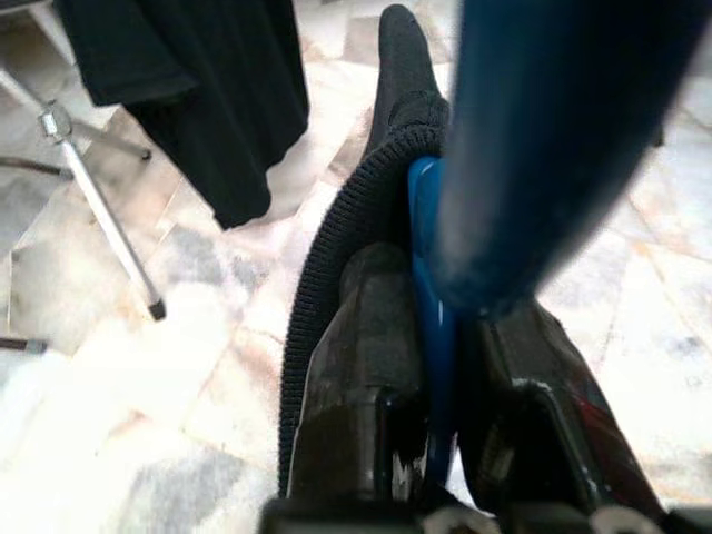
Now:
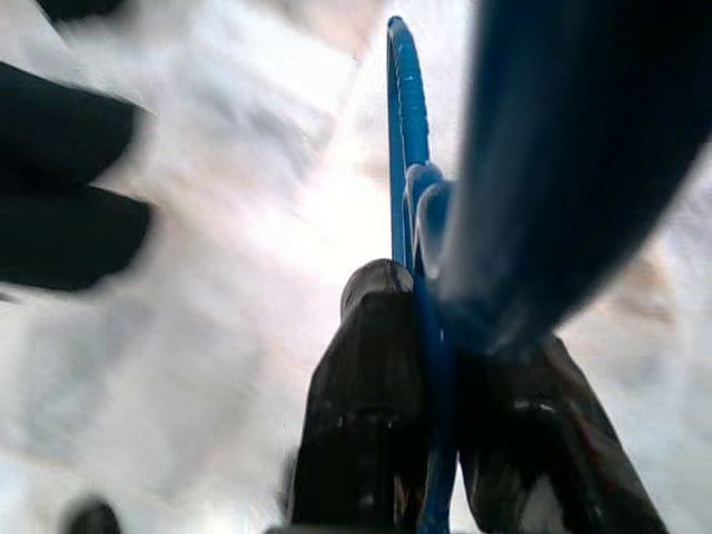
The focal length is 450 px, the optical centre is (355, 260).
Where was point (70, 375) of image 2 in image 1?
[177, 507]
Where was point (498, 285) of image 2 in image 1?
on the gripper
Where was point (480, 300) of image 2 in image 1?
on the gripper
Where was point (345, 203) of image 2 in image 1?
hidden
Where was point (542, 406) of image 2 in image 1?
on the gripper
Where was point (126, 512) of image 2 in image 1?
out of view
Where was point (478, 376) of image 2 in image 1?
on the gripper
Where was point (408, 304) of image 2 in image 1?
on the gripper
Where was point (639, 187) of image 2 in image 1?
on the gripper
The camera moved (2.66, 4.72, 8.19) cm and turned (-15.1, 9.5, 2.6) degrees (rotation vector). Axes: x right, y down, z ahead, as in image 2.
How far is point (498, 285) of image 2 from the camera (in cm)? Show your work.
In image 1: it moves with the camera, so can't triangulate
Estimated depth ≈ 7.6 cm
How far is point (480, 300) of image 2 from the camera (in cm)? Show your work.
In image 1: it moves with the camera, so can't triangulate
Estimated depth ≈ 7.6 cm
